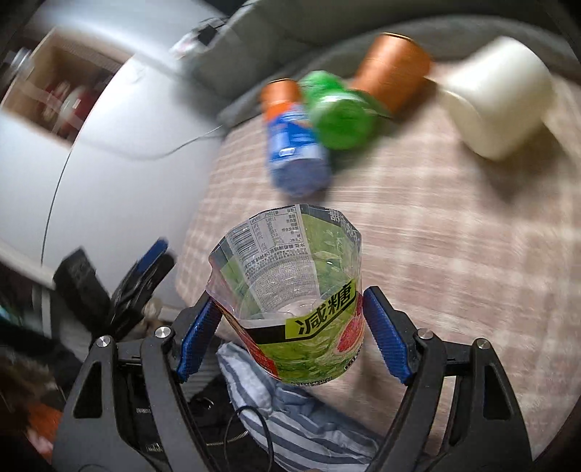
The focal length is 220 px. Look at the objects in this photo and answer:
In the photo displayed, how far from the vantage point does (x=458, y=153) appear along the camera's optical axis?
0.471 feet

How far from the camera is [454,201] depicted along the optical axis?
5.42 inches

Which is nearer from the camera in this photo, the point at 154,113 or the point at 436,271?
the point at 436,271

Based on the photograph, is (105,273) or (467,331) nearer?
(467,331)

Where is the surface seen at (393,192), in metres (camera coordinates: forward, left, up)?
(0.181, -0.090, 0.033)

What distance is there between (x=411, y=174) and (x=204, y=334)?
192 mm

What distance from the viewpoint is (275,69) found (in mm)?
377

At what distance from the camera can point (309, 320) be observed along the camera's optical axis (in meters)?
0.082

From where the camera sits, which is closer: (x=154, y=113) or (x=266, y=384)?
(x=266, y=384)

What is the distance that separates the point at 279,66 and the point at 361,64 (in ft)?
0.634

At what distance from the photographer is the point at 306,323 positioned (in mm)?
81

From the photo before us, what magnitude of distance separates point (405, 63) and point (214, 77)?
1.563ft

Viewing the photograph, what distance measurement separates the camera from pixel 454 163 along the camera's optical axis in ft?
0.475

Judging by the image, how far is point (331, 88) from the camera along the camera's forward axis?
0.209 metres

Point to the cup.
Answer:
[301,309]

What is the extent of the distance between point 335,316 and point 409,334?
0.032 meters

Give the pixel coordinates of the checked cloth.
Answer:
[454,236]

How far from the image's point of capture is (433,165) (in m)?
0.159

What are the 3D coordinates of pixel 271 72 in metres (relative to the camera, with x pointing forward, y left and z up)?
(0.389, 0.042, 0.334)
